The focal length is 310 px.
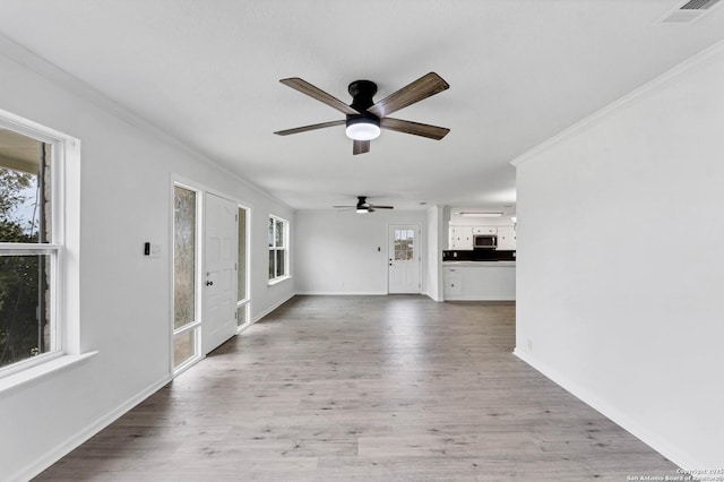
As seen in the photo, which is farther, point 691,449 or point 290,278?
point 290,278

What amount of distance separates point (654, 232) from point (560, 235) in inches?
38.1

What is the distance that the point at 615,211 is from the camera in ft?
7.73

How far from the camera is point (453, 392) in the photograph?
284cm

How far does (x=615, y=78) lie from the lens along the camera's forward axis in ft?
6.39

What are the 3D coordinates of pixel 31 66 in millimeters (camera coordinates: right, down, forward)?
(-1845, -975, 1740)

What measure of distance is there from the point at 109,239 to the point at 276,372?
1959 mm

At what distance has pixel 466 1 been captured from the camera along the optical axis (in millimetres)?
1334

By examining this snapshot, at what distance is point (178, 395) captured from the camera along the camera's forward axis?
2.78 m

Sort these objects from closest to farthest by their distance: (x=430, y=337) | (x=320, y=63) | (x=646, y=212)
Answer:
(x=320, y=63), (x=646, y=212), (x=430, y=337)

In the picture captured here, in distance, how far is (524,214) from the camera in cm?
365

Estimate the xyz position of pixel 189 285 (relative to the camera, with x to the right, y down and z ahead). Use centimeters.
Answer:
(-200, 52, 361)

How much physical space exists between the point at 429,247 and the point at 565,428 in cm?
595

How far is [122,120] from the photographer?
7.98ft

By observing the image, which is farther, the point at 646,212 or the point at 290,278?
the point at 290,278

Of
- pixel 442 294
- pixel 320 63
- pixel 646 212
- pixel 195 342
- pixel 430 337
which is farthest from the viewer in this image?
pixel 442 294

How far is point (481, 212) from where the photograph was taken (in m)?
8.42

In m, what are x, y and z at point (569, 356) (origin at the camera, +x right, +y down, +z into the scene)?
(1.90, 1.06, 2.85)

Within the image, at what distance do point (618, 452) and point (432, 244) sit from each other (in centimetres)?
583

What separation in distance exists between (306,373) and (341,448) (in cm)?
129

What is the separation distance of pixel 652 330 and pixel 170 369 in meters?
3.99

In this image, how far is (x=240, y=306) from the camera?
4918mm

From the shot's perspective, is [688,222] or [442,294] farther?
[442,294]
